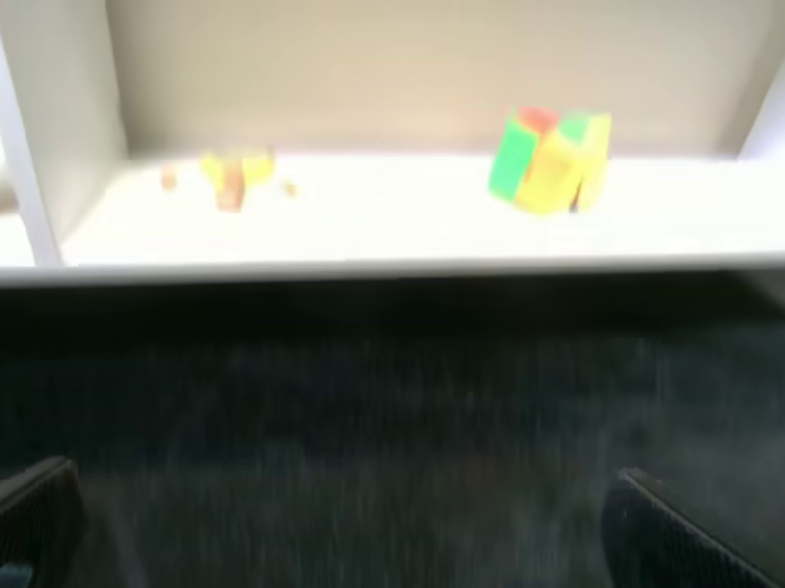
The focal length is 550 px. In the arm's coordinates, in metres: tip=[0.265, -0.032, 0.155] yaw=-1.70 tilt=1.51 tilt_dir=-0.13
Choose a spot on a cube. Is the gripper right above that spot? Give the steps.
Cube: at (550, 162)
Spot straight below the gripper: below the image
Error right in the image ≈ 0.125 m
Error up in the image ≈ 0.271 m
Image right, in the arm's axes = (cos(yaw), sin(yaw)) = (cos(-1.70), sin(-1.70)) = (-0.129, -0.992)
Image up, in the arm's axes = (-sin(yaw), cos(yaw)) = (0.992, -0.129)
Move = error right · image right + error up · image up = 0.125 · (-0.129, -0.992) + 0.271 · (0.992, -0.129) = (0.253, -0.159) m
Goal = tip + move = (0.265, -0.032) + (0.253, -0.159) = (0.518, -0.191) m
Length of the move = √(0.253² + (-0.159)²) = 0.299 m
Lined up (within 0.02 m)? 0.299 ≥ 0.02, so no
